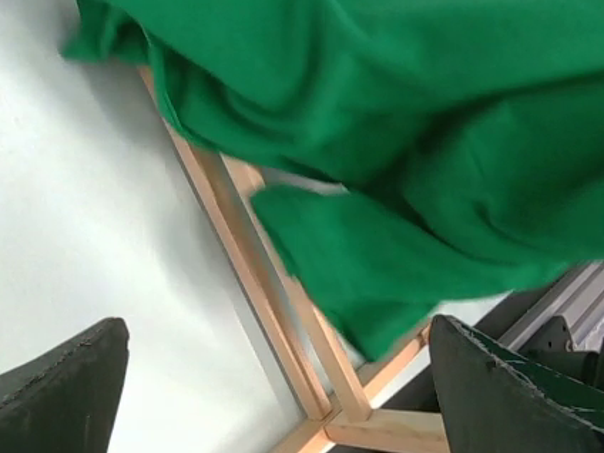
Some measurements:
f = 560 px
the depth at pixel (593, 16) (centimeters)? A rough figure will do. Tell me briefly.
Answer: The range from the camera to pixel (593, 16) is 21 cm.
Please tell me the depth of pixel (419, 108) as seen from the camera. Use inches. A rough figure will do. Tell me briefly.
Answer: The distance from the camera to pixel (419, 108) is 10 in.
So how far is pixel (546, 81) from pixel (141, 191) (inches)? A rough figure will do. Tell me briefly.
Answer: The 3D distance between pixel (546, 81) and pixel (141, 191) comes to 9 in.
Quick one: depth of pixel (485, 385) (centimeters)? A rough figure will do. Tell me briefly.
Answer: From the viewpoint of this photo, pixel (485, 385) is 11 cm away.
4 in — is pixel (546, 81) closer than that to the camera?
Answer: No.
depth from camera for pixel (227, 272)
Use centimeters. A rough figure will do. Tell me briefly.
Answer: Pixel (227, 272) lies at roughly 35 cm from the camera.
